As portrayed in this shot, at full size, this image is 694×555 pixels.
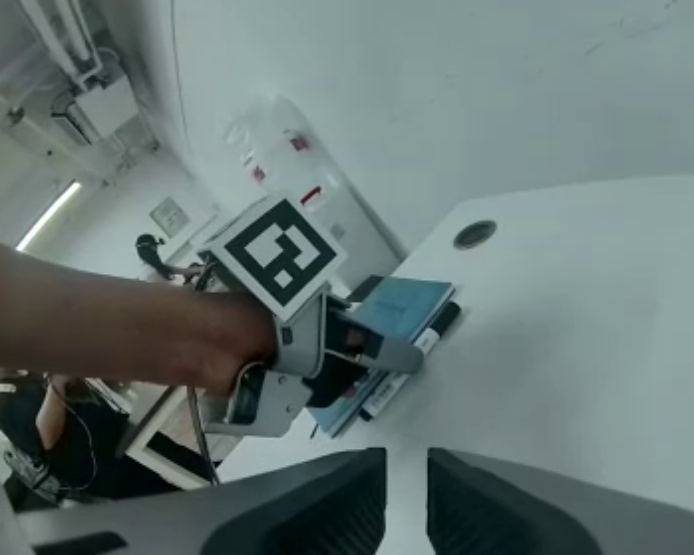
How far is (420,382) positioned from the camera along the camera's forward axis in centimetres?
25.9

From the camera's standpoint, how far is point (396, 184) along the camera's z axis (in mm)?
1029

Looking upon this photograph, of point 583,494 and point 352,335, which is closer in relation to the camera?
point 583,494

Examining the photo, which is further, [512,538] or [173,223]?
[173,223]

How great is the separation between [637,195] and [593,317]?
185mm

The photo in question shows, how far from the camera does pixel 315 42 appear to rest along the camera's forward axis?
805mm

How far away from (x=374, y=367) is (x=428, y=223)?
897mm

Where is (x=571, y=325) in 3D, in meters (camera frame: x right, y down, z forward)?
(0.175, 0.036, 0.193)

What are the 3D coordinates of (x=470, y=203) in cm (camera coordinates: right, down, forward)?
(21.4, -13.4, 49.7)

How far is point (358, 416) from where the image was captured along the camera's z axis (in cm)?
27.7

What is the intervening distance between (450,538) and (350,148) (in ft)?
3.775

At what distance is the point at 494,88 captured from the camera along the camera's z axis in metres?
0.515

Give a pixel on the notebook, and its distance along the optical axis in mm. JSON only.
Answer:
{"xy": [404, 313], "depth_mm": 348}

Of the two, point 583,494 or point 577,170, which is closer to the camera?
point 583,494

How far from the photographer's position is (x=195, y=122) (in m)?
2.387

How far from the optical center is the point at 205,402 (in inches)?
7.88

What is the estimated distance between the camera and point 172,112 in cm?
272.5

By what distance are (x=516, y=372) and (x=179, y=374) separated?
0.778ft
